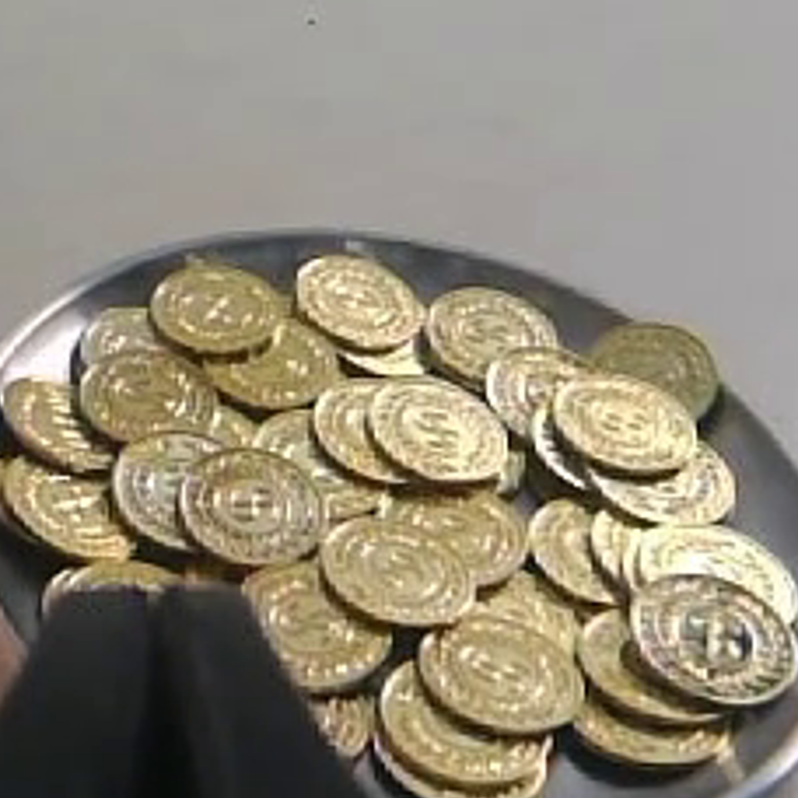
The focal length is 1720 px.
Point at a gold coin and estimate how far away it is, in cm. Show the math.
Location: (253, 509)
Edges: (180, 507), (323, 507)
Apparent size = 323 - 180 = 143 px
Actual size: about 3.3 cm
Depth = focal length * actual size / apparent size = 1720 * 3.3 / 143 = 39.7 cm
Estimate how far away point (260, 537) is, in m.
0.384
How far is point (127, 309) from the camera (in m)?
0.442
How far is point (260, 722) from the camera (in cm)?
9.5
